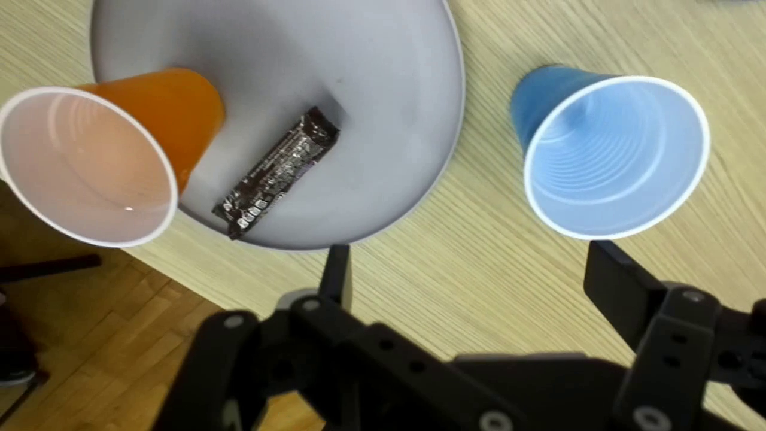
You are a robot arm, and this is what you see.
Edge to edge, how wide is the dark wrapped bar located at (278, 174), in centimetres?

3.0 centimetres

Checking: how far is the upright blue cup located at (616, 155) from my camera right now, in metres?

0.284 metres

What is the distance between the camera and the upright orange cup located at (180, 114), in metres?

0.262 metres

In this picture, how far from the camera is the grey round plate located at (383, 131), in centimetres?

33.9 centimetres

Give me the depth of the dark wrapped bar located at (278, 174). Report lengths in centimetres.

32.9 centimetres

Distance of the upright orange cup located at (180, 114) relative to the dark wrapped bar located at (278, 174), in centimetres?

8.5 centimetres

